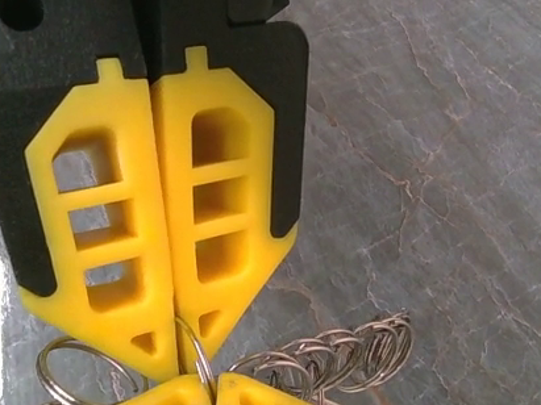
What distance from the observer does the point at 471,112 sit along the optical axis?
34.8 cm

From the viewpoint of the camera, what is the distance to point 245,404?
3.20 inches

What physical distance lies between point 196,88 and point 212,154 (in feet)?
0.05

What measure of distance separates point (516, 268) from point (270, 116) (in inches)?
9.84

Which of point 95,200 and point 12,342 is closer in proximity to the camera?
point 95,200

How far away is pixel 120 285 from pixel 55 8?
5.0 centimetres

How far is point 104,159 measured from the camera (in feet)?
0.28

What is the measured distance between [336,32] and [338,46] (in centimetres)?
1.4

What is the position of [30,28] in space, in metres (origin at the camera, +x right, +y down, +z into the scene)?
(-0.034, -0.025, 0.071)

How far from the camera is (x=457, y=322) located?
0.27 m

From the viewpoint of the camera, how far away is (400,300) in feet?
0.90

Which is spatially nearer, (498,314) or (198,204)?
(198,204)

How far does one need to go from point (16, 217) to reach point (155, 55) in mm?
32

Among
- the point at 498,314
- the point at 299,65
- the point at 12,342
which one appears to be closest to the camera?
the point at 299,65

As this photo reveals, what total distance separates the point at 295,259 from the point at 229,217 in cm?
18.6

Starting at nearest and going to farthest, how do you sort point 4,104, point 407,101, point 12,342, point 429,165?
1. point 4,104
2. point 12,342
3. point 429,165
4. point 407,101

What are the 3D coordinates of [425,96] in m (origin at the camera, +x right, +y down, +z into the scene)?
(0.101, -0.069, 0.349)

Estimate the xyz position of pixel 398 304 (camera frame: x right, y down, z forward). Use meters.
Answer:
(0.065, 0.053, 0.273)

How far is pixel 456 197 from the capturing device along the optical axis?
0.31 meters

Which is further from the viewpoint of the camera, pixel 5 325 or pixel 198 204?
pixel 5 325

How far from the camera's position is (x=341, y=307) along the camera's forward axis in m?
0.27

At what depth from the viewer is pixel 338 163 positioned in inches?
12.27

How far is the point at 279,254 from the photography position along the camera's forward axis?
3.99 inches
